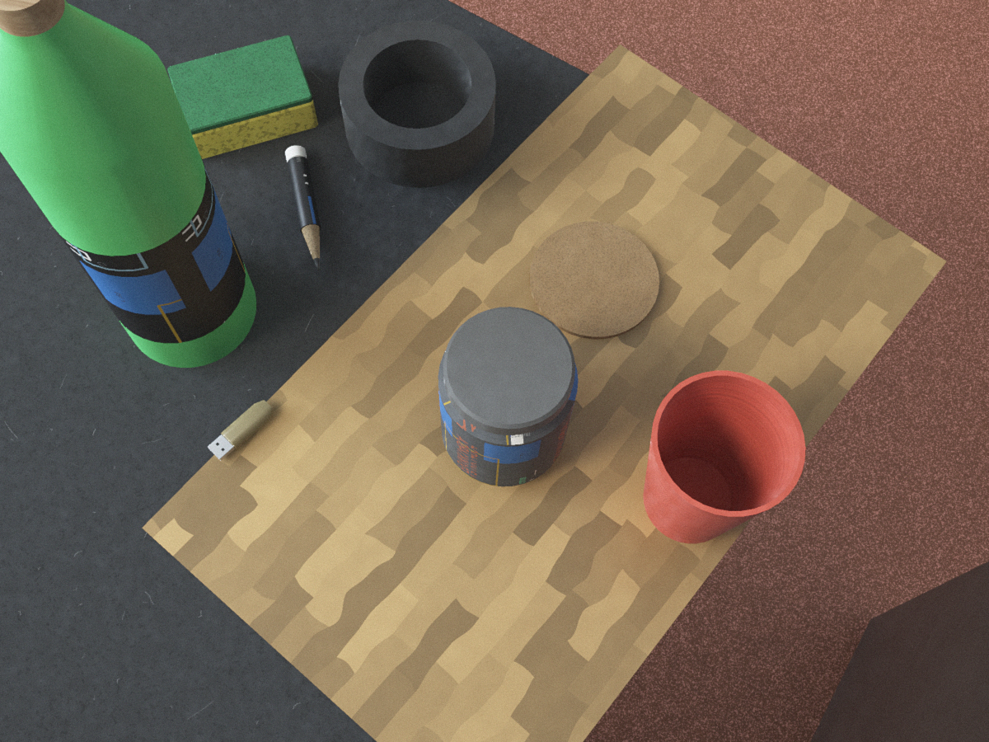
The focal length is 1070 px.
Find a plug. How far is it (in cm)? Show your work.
Pixel: (241, 429)
Endpoints: (214, 453), (269, 405)
Size in pixels = sqrt((269 - 214)^2 + (453 - 405)^2) = 73 px
Real size: about 4.6 cm
Distance from the camera = focal length * real size / size in pixels = 1070 * 4.6 / 73 = 67.4 cm
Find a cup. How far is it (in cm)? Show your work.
Pixel: (719, 455)
Endpoints: (643, 488), (792, 409)
Size in pixels = sqrt((792 - 643)^2 + (488 - 409)^2) = 169 px
Real size: about 9.9 cm
Distance from the camera = focal length * real size / size in pixels = 1070 * 9.9 / 169 = 62.7 cm
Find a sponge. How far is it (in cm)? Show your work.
Pixel: (244, 96)
Endpoints: (230, 51), (256, 143)
Size in pixels = sqrt((256 - 230)^2 + (143 - 51)^2) = 96 px
Real size: about 6.7 cm
Distance from the camera = focal length * real size / size in pixels = 1070 * 6.7 / 96 = 74.7 cm
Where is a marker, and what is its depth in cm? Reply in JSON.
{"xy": [304, 199], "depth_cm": 75.4}
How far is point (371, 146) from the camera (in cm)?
74.5
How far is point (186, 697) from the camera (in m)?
0.638
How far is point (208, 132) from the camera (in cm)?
75.6
